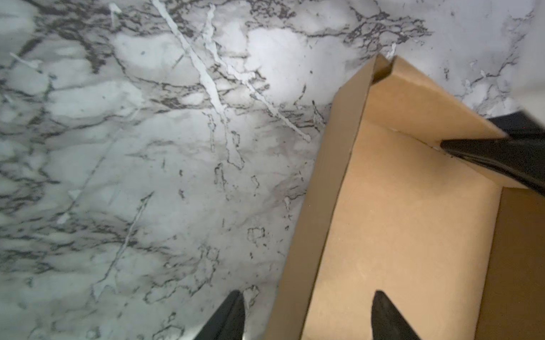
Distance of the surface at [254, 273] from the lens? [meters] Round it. ~0.12m
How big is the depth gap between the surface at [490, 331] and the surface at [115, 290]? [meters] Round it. ~0.02m
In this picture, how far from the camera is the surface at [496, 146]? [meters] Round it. ~0.10m
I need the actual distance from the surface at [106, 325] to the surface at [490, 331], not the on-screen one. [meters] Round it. ~0.21m
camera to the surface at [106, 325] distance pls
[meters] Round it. ~0.11m
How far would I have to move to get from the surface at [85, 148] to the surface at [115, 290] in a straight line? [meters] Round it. ~0.06m
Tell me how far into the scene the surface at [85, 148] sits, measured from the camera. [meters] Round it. ~0.11m
